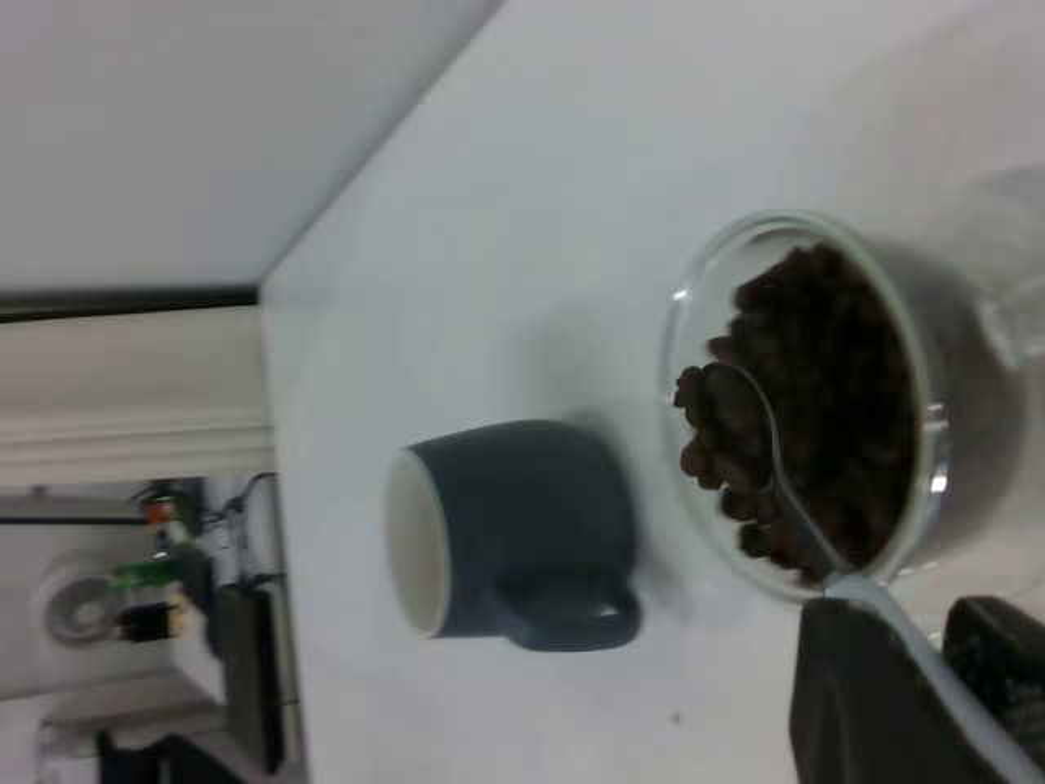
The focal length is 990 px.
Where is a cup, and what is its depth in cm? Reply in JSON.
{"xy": [510, 518], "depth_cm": 38.2}
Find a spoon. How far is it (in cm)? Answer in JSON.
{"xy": [996, 750], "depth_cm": 11.2}
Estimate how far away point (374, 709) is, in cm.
77.2
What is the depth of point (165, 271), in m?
0.918
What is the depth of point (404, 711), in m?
0.711
